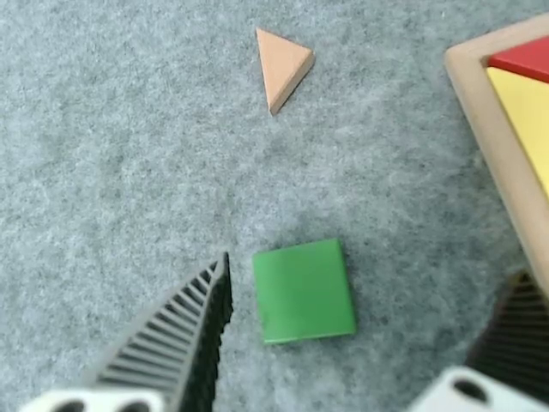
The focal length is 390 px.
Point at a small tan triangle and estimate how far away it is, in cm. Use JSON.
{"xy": [282, 62], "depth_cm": 17.7}
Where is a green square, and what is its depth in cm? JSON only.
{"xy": [304, 292], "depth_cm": 14.5}
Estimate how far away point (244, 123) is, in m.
0.182
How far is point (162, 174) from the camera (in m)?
0.189
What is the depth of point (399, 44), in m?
0.171
